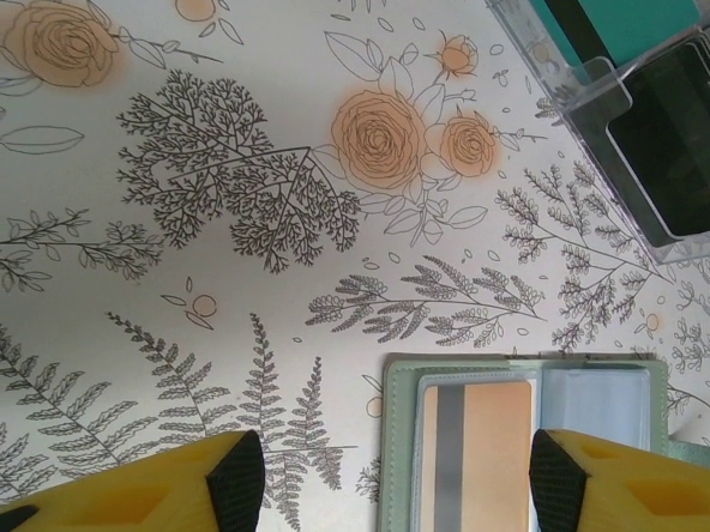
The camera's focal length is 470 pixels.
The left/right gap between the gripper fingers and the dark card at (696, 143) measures 13.3 centimetres to the right.
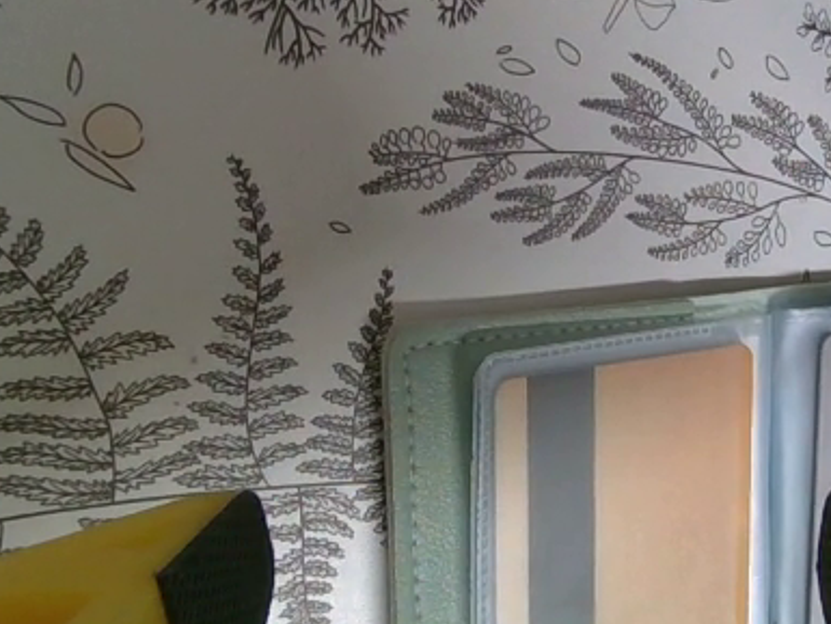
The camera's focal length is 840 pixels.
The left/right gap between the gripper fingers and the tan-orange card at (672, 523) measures 2.4 centimetres to the right.
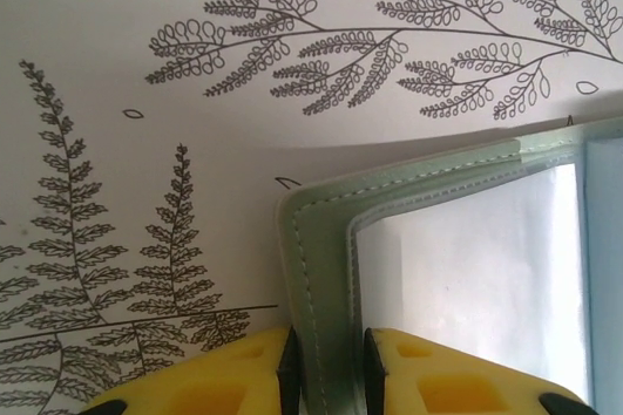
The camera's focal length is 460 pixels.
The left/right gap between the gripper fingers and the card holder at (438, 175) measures 2.3 centimetres to the right.
